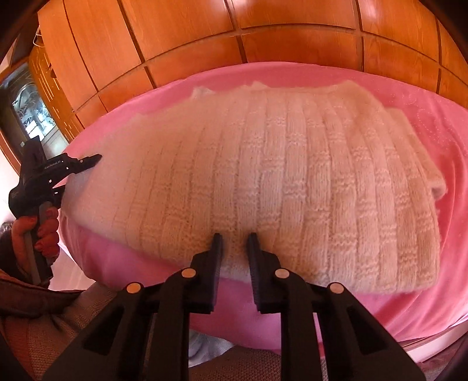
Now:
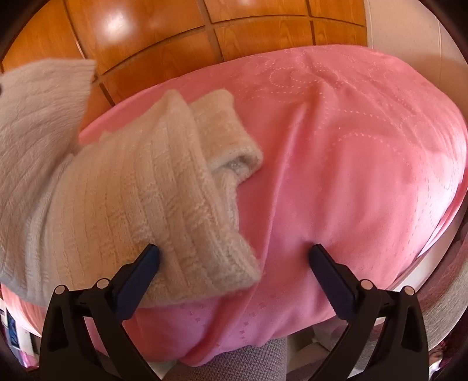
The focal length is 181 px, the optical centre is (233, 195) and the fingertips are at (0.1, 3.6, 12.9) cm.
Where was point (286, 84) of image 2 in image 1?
[432, 130]
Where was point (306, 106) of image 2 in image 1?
[454, 166]
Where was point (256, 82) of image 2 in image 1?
[408, 114]
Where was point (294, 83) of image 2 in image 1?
[438, 134]
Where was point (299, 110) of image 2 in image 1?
[453, 168]
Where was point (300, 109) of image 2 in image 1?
[452, 167]
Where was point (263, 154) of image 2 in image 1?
[446, 191]
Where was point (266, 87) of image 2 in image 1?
[418, 124]
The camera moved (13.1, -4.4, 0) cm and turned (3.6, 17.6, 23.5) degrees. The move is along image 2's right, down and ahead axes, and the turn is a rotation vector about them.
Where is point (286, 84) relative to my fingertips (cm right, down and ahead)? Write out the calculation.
Match in image 1: (432, 130)
Lens distortion: too large to triangulate
Depth ≈ 21.8 cm
Right of the camera ≈ 7.7 cm
Down from the camera ≈ -16.1 cm
Offset = (right, down, depth) - fingertips = (7.7, -16.1, 21.8) - (0.1, 3.6, 12.9) = (7.6, -19.7, 8.9) cm
Between the fingers? no
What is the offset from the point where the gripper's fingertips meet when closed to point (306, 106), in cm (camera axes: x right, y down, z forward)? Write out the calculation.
Match in image 1: (454, 166)
Lens distortion: too large to triangulate
Depth ≈ 16.5 cm
Right of the camera ≈ 7.8 cm
Down from the camera ≈ -9.5 cm
Offset = (right, down, depth) - fingertips = (7.8, -9.5, 16.5) - (0.1, 3.6, 12.9) = (7.7, -13.1, 3.6) cm
Between the fingers? no
